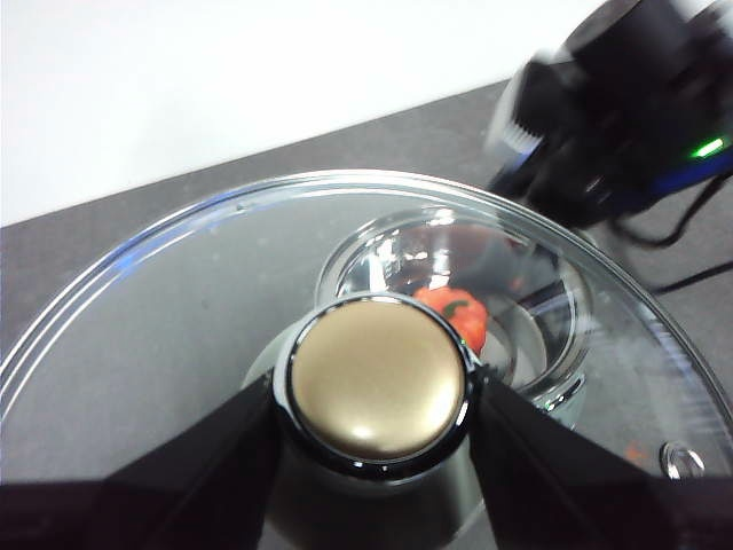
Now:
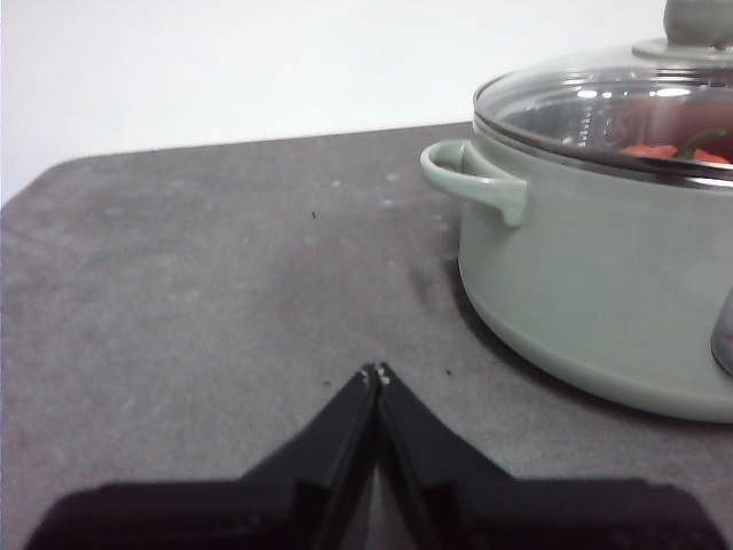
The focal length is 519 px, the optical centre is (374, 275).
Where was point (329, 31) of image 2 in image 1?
[173, 93]
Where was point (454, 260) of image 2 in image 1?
hidden
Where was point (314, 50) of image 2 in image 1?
[162, 111]
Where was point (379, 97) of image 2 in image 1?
[234, 137]
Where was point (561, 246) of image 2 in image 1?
hidden
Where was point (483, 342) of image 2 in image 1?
hidden
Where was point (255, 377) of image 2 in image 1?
hidden
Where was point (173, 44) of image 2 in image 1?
[21, 134]
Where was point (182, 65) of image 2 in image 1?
[36, 150]
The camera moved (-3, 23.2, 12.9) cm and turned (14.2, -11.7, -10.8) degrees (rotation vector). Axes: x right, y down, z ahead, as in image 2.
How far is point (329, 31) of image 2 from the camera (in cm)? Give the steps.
Match in image 1: (173, 93)
Lens distortion: small
Without the rotation = (173, 93) rotated by (-14.2, 11.7, 10.8) degrees = (317, 212)
Disparity in y = 212 - 31 = 181 px
Pixels from centre = 212 - 275 = -63 px
Depth = (focal length * move down - pixels from centre * move ahead) / disparity = (519 * 23.2 - (-63) * 12.9) / 181 = (12040.8 - (-812.7)) / 181 = 12853.5 / 181 = 71.0 cm
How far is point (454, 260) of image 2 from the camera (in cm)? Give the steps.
Match in image 1: hidden, so can't triangulate
Depth by eye ≈ 42.2 cm
